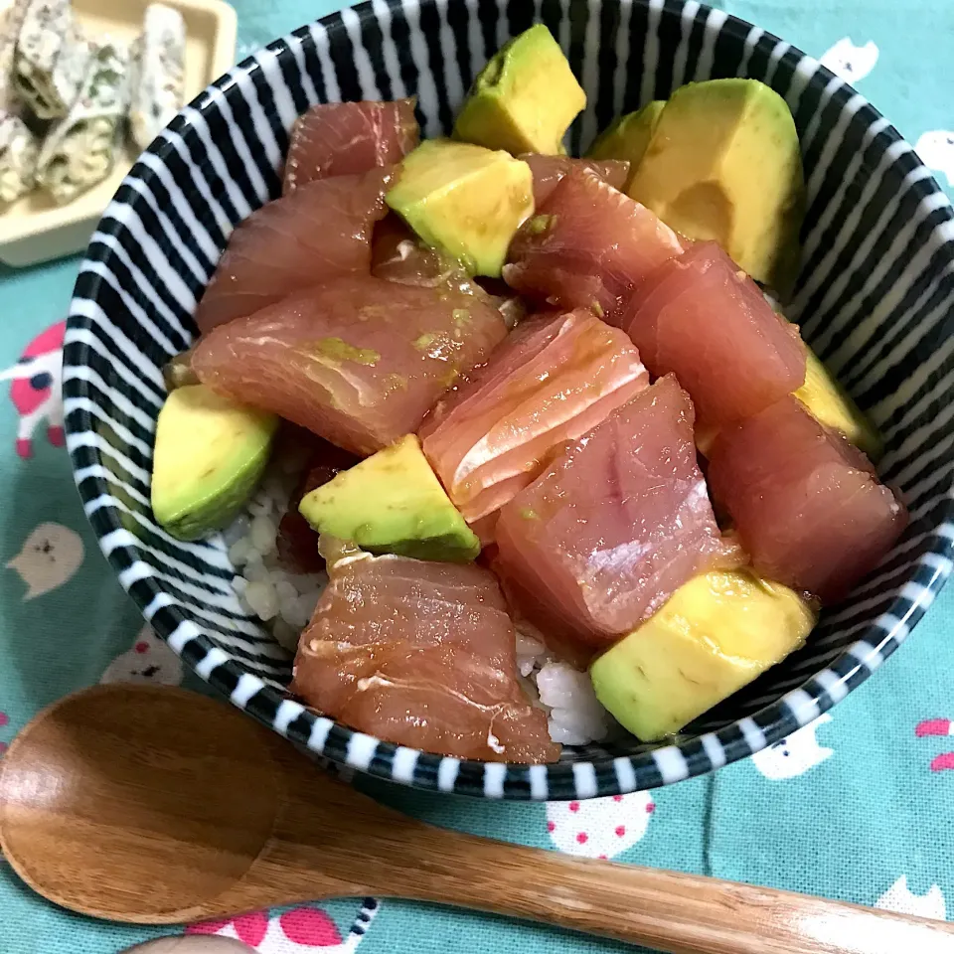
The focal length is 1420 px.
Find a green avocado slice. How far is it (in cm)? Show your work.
Location: (393, 508)
Opposite edges: (313, 490), (478, 540)
Span in the image = √((478 - 313)² + (540 - 490)²) = 172 px
True span ≈ 2.6 cm
Distance from the camera = focal length · true span / span in the image = 1420 · 2.6 / 172 = 21.5 cm
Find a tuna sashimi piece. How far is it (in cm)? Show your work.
Location: (351, 356)
Opposite edges: (199, 374), (503, 338)
Span in the image = √((503 - 199)² + (374 - 338)²) = 306 px
True span ≈ 5.0 cm
Distance from the camera = focal length · true span / span in the image = 1420 · 5.0 / 306 = 23.2 cm
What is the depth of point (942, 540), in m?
0.21
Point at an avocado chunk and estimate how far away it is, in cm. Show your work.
Location: (699, 650)
Opposite edges: (605, 706), (796, 594)
Span in the image = √((796 - 605)² + (706 - 594)²) = 221 px
True span ≈ 3.3 cm
Distance from the camera = focal length · true span / span in the image = 1420 · 3.3 / 221 = 21.2 cm
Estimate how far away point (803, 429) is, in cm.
22.2
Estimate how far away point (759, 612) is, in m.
0.22
